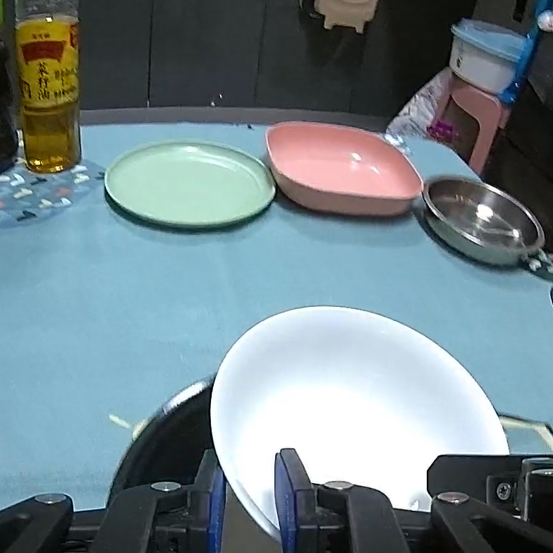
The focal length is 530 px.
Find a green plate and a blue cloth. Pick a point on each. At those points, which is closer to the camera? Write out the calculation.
Green plate: at (189, 182), depth ≈ 44.6 cm
Blue cloth: at (104, 305), depth ≈ 33.5 cm
Compare the depths: 33.5 < 44.6
Answer: blue cloth
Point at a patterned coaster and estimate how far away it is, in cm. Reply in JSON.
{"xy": [30, 199], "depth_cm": 41.3}
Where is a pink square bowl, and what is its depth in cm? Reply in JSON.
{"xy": [344, 168], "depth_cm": 49.8}
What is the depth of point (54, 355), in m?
0.301
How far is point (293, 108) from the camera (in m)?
1.624
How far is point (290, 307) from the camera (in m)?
0.353
